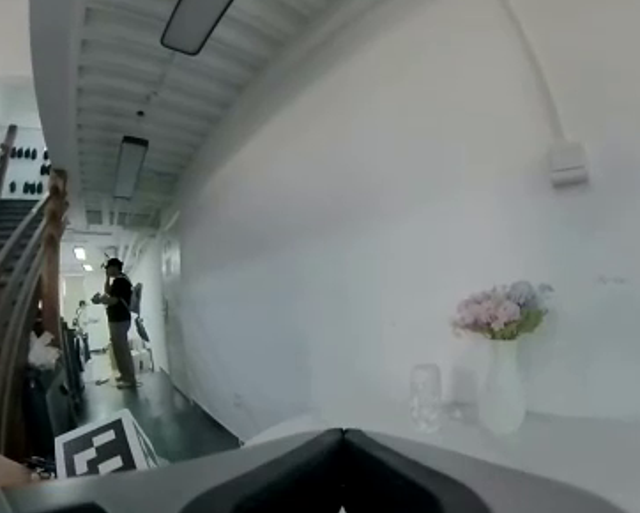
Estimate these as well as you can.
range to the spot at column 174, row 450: 161.8 centimeters
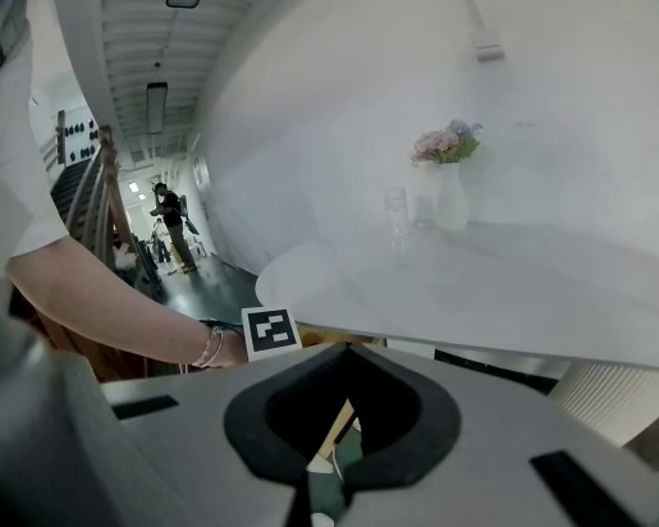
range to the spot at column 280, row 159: 114.1 centimeters
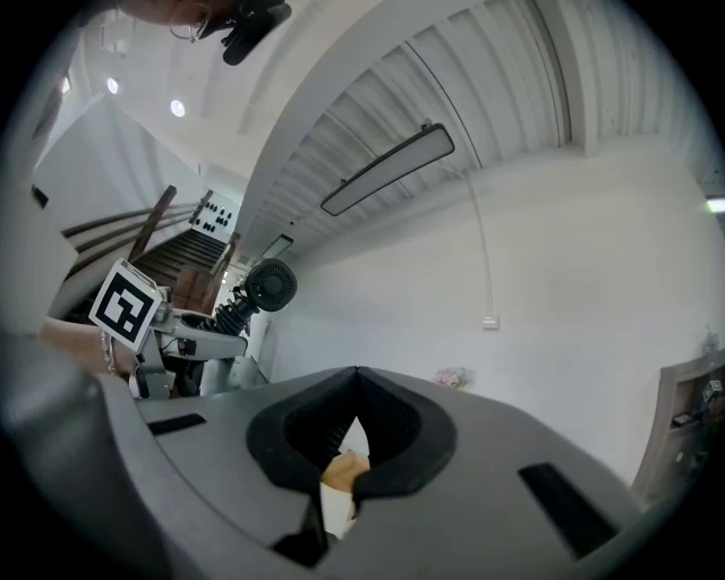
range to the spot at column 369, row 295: 159.3 centimeters
